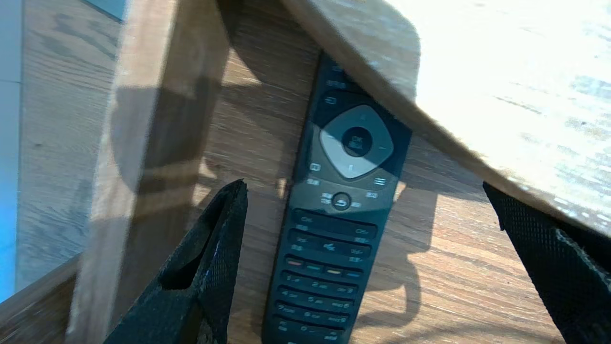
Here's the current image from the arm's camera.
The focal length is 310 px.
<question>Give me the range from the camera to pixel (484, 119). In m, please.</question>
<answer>0.053 m.</answer>
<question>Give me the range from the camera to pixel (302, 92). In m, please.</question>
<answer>0.158 m.</answer>
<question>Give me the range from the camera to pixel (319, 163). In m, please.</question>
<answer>0.141 m.</answer>
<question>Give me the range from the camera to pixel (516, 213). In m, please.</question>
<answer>0.082 m.</answer>
